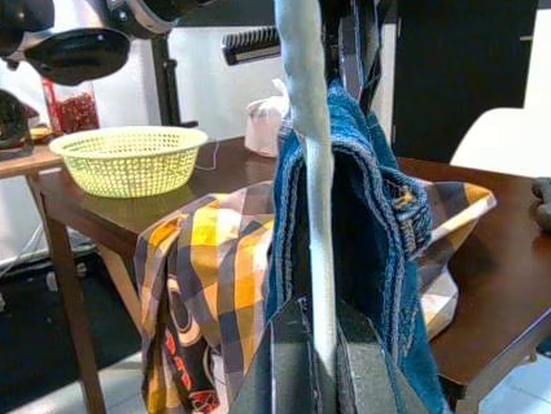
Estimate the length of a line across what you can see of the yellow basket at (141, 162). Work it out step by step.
Real size: about 22.2 cm
Opposite edges: (65, 162), (195, 162)
Size in the image = 195 - 65 = 130 px
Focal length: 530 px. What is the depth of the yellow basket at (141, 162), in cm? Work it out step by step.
Depth = focal length * real size / size in the image = 530 * 22.2 / 130 = 90.5 cm
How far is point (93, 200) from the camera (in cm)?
93.3
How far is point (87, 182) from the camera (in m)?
0.920
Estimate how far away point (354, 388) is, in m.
0.074
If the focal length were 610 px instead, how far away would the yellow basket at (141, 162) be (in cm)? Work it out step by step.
Depth = focal length * real size / size in the image = 610 * 22.2 / 130 = 104.2 cm
